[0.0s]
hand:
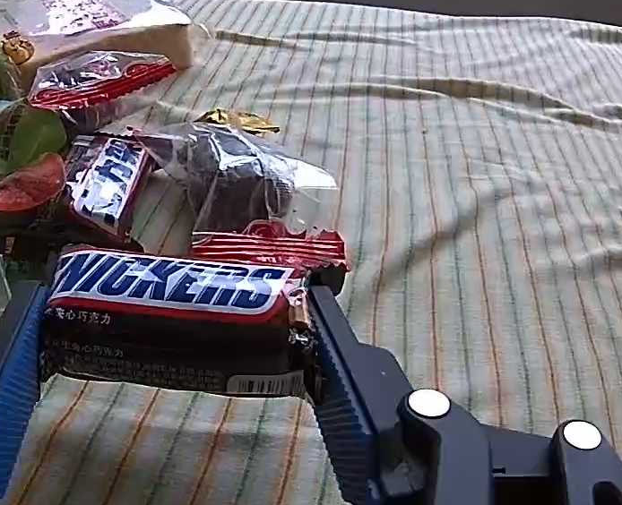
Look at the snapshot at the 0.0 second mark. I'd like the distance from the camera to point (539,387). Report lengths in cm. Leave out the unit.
14.8
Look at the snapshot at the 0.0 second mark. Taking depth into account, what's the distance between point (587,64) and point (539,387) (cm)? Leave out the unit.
27.2
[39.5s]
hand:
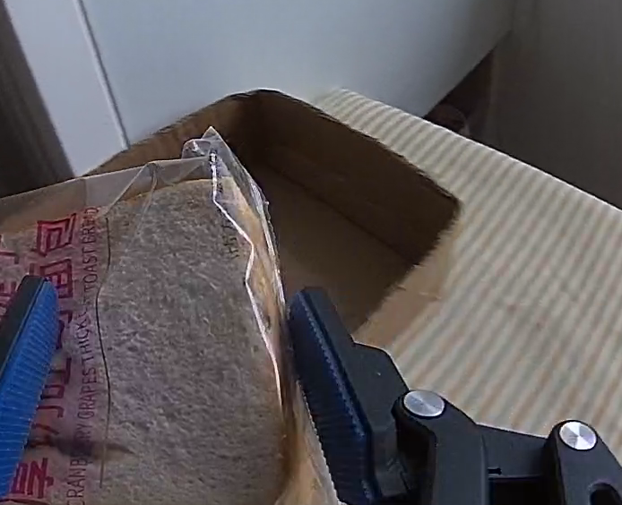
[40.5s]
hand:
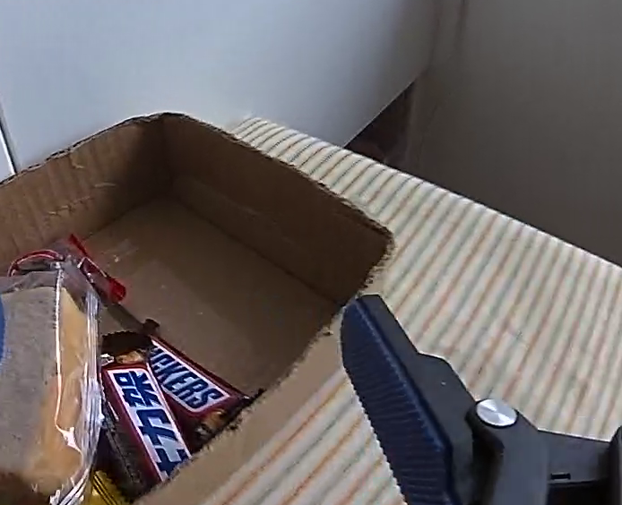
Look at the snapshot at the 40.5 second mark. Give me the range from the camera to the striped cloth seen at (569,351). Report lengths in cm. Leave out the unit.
26.9
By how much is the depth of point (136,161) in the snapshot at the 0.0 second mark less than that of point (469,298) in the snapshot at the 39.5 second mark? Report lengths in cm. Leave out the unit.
11.7
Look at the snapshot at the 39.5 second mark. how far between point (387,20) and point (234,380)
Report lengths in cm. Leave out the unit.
44.6
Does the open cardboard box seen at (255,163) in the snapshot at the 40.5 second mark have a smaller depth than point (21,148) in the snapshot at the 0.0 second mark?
no
